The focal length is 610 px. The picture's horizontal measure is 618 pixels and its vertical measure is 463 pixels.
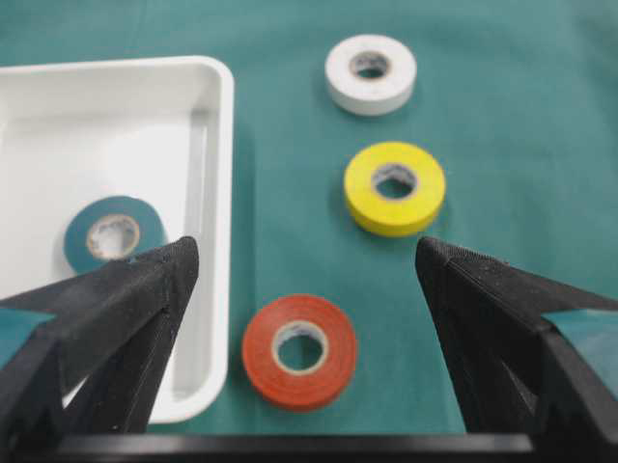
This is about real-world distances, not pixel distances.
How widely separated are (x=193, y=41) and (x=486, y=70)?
0.269 metres

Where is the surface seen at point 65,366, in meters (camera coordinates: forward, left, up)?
(0.093, 0.037, -0.021)

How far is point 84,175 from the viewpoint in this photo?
0.498m

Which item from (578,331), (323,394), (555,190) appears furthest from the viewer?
(555,190)

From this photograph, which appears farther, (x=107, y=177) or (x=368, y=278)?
(x=107, y=177)

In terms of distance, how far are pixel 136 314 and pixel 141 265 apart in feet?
0.049

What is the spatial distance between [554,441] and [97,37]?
0.587 meters

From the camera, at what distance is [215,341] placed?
379 millimetres

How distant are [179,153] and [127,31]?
163 mm

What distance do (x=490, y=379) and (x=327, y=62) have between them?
1.438 feet

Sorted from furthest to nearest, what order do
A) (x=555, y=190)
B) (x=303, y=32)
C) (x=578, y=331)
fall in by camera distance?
(x=303, y=32) > (x=555, y=190) > (x=578, y=331)

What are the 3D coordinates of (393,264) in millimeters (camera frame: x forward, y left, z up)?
(450, -64, -28)

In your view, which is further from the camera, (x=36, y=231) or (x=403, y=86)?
(x=403, y=86)

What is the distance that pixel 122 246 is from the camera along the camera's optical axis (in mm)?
457

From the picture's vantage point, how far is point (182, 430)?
39.4 cm

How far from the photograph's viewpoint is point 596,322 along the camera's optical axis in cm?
9.8

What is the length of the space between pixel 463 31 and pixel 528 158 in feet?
0.495

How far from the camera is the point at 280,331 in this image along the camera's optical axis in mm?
409

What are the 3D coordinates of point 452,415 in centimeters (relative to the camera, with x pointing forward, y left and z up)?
(39.3, -9.4, -12.0)

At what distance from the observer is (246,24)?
1.913 feet

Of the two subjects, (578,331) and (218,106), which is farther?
(218,106)

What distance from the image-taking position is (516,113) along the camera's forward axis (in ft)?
1.706

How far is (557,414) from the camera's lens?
9.1 cm
